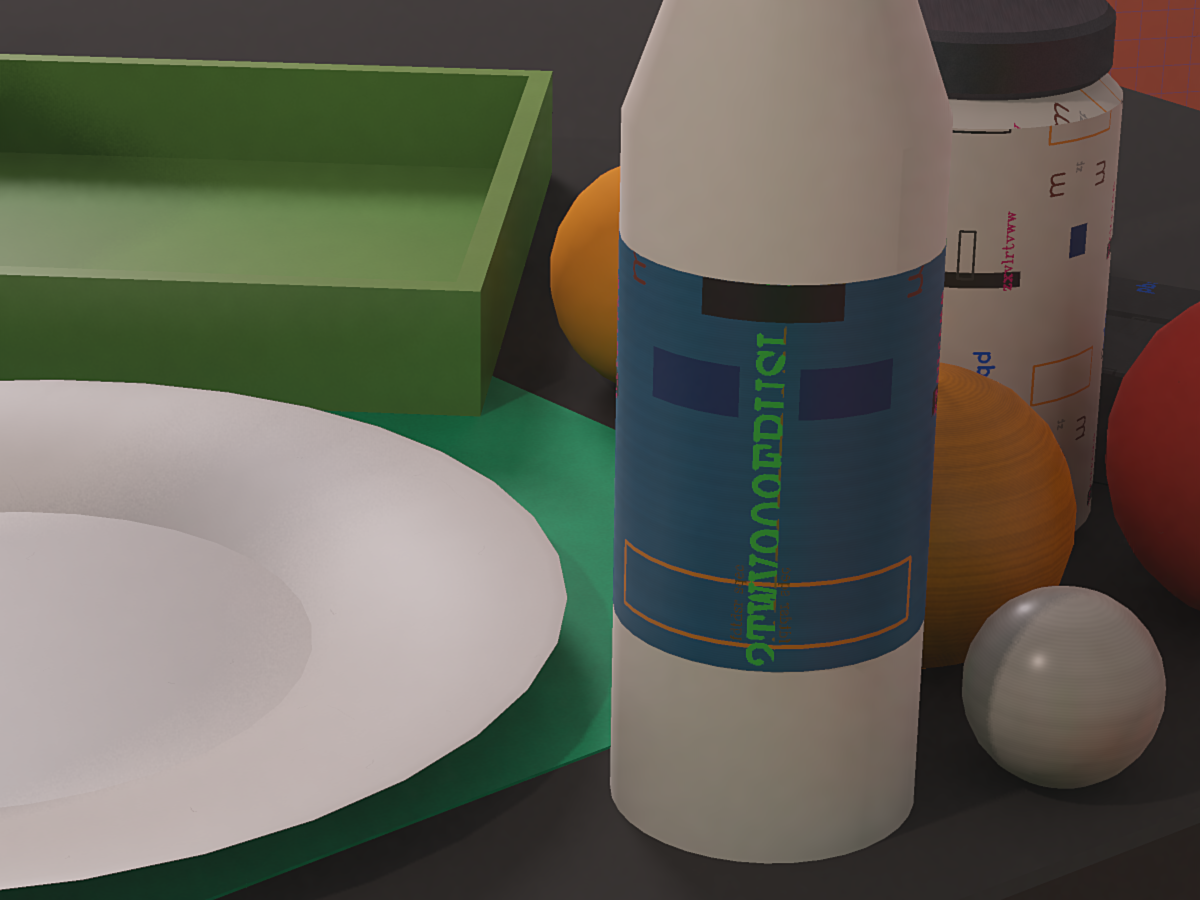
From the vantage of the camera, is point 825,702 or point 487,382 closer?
point 825,702

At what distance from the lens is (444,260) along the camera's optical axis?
90.0 cm

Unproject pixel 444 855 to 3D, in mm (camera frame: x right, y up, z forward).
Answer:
(-29, -77, 578)

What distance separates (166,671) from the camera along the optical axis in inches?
25.18

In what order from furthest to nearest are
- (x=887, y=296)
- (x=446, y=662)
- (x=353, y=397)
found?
(x=353, y=397), (x=446, y=662), (x=887, y=296)

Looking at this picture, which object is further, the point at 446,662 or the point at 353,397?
the point at 353,397

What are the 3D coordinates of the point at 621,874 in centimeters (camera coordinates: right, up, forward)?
(0.4, -7.9, 57.3)

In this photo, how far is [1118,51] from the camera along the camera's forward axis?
154.38 inches

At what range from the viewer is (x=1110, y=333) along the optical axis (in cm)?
76.9

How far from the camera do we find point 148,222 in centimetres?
93.0

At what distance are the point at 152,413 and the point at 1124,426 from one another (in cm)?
23.9

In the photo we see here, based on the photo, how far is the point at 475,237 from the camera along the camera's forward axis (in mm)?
819

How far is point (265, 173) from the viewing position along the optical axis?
98.0 centimetres

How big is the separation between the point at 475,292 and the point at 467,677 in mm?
184

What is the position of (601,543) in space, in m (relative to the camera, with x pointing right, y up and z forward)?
(0.000, -0.022, 0.715)

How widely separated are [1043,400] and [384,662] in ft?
0.538

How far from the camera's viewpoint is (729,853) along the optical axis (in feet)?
1.895

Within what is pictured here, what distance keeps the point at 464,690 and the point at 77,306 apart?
224 millimetres

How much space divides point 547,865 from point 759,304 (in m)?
0.117

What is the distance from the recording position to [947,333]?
676 millimetres

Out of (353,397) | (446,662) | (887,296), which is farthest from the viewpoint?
(353,397)

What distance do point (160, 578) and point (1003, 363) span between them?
7.63 inches

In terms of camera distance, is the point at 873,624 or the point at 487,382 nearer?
the point at 873,624
